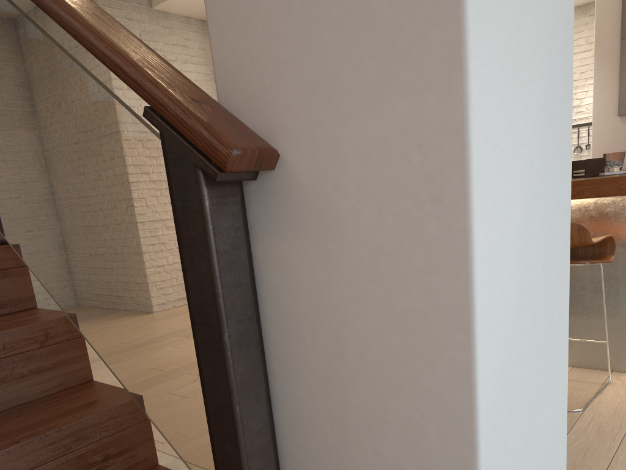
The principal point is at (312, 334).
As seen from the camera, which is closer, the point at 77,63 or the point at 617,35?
the point at 77,63

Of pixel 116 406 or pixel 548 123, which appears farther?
pixel 116 406

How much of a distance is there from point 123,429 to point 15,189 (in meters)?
0.67

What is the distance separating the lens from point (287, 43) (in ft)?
2.57

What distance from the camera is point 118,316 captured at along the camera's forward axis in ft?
3.87

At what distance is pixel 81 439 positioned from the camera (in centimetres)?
119

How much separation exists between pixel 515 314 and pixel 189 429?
0.68 meters

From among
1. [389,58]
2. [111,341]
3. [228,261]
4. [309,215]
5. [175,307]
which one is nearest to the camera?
[389,58]

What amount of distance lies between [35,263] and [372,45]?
107cm

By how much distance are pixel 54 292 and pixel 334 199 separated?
2.92 feet

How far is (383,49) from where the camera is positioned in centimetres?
69

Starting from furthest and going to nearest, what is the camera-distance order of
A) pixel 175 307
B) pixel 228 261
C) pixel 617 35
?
pixel 617 35 → pixel 175 307 → pixel 228 261

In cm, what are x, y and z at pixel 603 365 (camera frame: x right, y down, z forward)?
(142, 15, 259)

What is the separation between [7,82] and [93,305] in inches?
21.6

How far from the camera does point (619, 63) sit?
394 cm

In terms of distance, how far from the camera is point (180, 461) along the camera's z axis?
6.99 feet

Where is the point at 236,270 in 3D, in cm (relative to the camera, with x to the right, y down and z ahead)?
(-13, -11, 91)

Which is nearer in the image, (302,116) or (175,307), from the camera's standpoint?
(302,116)

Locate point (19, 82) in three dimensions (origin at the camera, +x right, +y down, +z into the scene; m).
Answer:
(-0.66, -0.56, 1.19)

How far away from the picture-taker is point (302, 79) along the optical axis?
2.57ft

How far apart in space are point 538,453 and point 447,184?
0.56 meters

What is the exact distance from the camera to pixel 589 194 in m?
2.09

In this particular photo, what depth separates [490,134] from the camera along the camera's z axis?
0.69 meters
